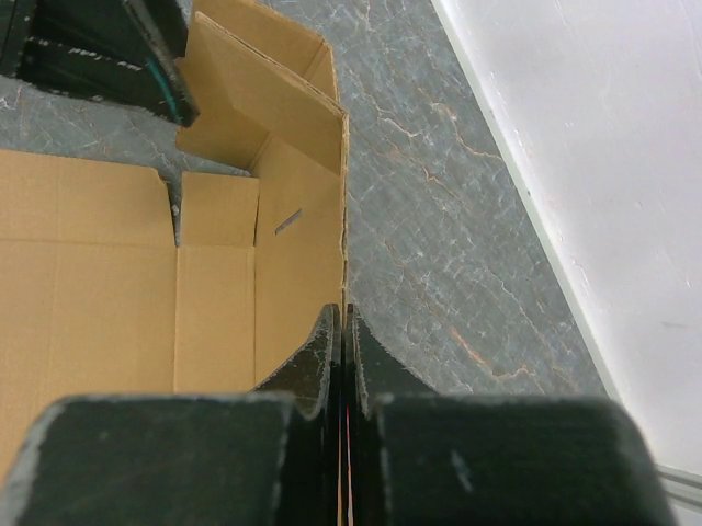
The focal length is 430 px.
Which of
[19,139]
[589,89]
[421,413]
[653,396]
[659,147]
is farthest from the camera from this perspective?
[653,396]

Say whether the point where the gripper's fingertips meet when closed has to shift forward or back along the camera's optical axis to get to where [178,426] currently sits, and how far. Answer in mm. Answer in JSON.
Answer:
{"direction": "back", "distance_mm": 117}

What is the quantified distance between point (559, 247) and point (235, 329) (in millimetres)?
391

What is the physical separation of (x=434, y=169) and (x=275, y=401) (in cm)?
43.6

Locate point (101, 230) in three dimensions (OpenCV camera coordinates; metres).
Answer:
(-0.178, -0.024, 0.305)

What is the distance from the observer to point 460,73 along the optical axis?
1.568ft

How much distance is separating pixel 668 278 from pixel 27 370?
563mm

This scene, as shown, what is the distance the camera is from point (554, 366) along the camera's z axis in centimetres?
48.1

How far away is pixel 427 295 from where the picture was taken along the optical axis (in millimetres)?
420

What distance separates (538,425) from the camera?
0.032 metres

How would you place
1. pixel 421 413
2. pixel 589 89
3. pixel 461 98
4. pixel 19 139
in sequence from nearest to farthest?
pixel 421 413 → pixel 19 139 → pixel 589 89 → pixel 461 98

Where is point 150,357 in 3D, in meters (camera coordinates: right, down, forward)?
(-0.143, 0.068, 0.308)

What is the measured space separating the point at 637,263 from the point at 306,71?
0.423 meters

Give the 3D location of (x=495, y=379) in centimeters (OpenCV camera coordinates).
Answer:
(15.1, 12.0, 44.2)

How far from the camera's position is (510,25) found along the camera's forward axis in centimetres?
45.2

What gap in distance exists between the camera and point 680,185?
0.392 m

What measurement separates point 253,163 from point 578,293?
1.349 feet

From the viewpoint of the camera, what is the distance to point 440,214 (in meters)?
0.440

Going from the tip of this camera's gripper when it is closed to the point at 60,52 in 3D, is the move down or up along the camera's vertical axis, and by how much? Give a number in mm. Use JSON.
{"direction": "up", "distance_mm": 109}

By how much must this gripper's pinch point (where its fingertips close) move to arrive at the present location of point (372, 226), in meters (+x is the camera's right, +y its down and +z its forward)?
(0.024, -0.053, 0.254)

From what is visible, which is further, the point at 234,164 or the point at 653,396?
the point at 653,396

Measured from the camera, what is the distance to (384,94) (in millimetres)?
429

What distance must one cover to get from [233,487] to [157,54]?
8.37 inches

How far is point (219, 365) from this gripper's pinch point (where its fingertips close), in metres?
0.210

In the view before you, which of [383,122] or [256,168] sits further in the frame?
[383,122]

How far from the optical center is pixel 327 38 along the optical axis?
0.409m
